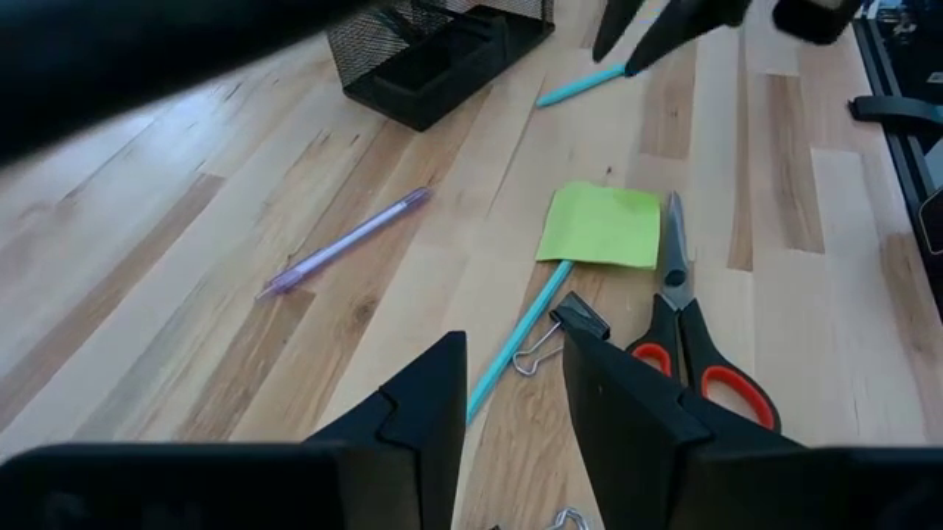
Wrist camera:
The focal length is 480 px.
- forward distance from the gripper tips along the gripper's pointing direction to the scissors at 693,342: 0.140 metres.
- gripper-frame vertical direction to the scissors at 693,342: Down.
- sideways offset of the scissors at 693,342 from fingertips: Right: 0.111 metres.
